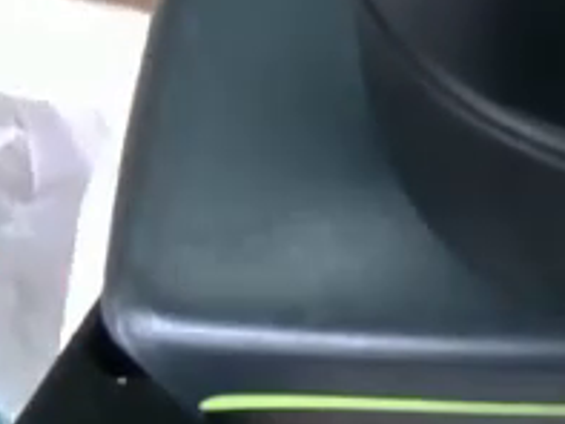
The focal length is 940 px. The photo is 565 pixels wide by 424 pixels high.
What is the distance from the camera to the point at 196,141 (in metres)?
0.07

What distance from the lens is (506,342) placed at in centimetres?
6.6

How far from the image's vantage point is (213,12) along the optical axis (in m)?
0.08

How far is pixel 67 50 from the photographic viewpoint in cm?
37.4

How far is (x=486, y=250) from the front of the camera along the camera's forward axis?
6.4cm

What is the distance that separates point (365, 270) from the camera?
69mm

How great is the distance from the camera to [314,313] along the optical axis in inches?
2.71

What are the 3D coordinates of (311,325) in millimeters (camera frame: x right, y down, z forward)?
(2, 8, 69)

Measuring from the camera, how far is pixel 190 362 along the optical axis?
0.07 m

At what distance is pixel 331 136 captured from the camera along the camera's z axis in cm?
7.3

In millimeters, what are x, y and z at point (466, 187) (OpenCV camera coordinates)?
(12, -2, 59)

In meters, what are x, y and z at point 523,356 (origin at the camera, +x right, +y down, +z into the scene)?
(0.017, 0.010, 0.066)
